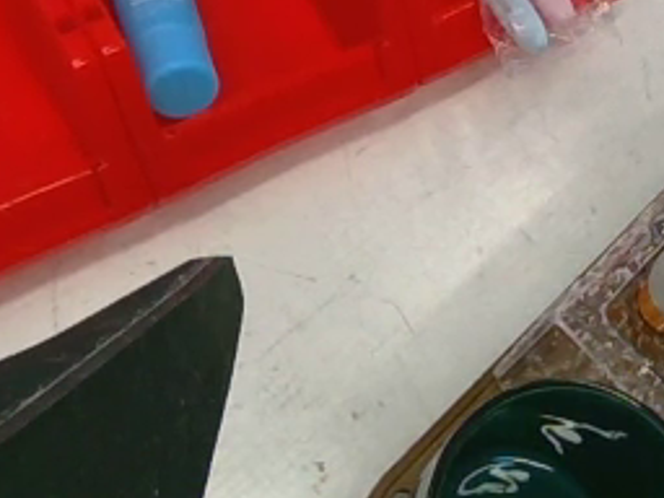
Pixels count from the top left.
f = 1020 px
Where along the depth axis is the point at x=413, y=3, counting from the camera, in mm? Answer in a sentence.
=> The point at x=413, y=3 appears at a camera distance of 410 mm.
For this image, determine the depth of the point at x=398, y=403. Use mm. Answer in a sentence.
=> The range from the camera to the point at x=398, y=403 is 413 mm.
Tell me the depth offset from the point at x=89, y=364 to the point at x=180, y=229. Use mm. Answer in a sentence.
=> Along the optical axis, the point at x=180, y=229 lies beyond the point at x=89, y=364 by 322 mm.
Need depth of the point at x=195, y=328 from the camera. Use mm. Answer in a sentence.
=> Relative to the camera, the point at x=195, y=328 sits at a depth of 137 mm.
